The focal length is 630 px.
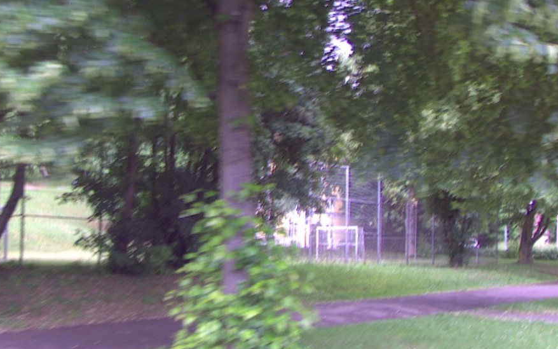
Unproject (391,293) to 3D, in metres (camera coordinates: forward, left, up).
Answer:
(18.66, -3.19, -3.31)

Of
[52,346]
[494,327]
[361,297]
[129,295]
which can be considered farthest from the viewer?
[361,297]

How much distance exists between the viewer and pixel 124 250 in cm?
1592

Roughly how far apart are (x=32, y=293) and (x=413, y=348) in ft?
24.5

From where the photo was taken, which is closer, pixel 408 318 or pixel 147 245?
pixel 408 318

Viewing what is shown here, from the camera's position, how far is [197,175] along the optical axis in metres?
18.0

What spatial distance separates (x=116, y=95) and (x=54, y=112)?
1.74ft

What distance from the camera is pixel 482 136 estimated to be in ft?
22.4

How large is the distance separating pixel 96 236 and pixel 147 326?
5269 millimetres

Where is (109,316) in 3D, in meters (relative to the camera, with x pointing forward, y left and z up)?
(11.25, 3.14, -2.53)

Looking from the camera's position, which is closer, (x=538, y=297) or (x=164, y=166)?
(x=164, y=166)

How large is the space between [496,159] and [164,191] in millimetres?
9836

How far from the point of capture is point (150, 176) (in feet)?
55.0

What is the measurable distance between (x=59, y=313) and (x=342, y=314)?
5.79 metres

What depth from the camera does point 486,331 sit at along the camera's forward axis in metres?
10.5

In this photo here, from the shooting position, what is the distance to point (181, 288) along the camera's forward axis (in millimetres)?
6181

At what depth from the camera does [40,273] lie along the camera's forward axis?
1372cm

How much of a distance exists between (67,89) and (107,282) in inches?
375

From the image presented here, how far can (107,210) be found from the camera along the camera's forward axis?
1542 cm

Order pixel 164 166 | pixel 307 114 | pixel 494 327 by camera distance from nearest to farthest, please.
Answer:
pixel 494 327 → pixel 307 114 → pixel 164 166

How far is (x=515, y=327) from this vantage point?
37.0 feet

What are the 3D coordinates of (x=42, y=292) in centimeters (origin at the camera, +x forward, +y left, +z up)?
(1209, 476, -226)

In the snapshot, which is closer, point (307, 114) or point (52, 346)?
point (52, 346)
